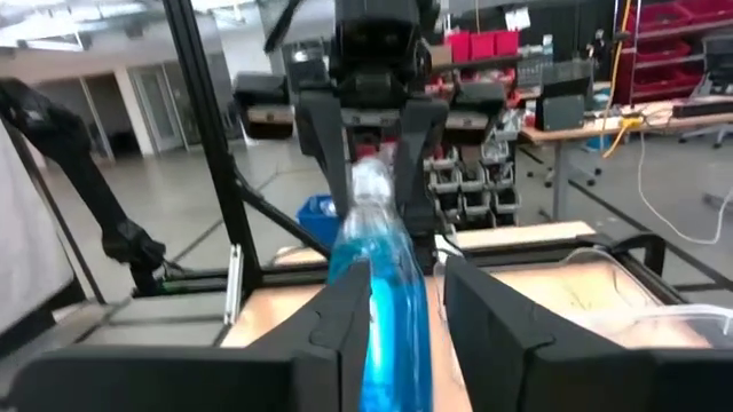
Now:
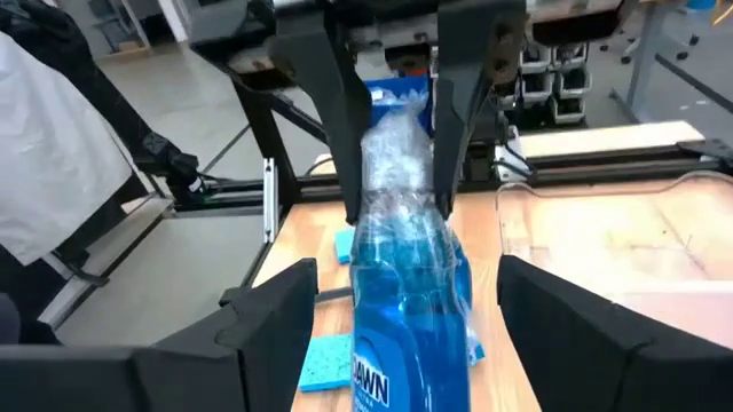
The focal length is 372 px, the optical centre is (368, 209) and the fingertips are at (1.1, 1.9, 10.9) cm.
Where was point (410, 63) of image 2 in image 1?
[368, 139]
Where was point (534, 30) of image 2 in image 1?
[444, 131]
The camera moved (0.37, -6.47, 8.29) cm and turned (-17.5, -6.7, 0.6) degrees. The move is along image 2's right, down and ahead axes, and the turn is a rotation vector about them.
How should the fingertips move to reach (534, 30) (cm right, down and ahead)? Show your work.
Match in image 1: (444, 131)
Lens distortion: small
With the camera's turn undone = (444, 131) rotated by (17.5, 6.7, -0.6) degrees = (502, -7)
Disparity in y = -7 - 30 = -37 px
Pixels from centre = -7 - 209 = -216 px
Depth = (focal length * move down - pixels from centre * move ahead) / disparity = (372 * (-6.47) - (-216) * 8.29) / (-37) = (-2406.84 - (-1790.64)) / (-37) = -616.2 / (-37) = 16.7 cm
Right of the camera ~ 7.6 cm
Down from the camera ~ -8.2 cm
Offset = (right, down, depth) - fingertips = (7.6, -8.2, 16.7) - (1.1, 1.9, 10.9) = (6.5, -10.1, 5.8) cm
Between the fingers? no
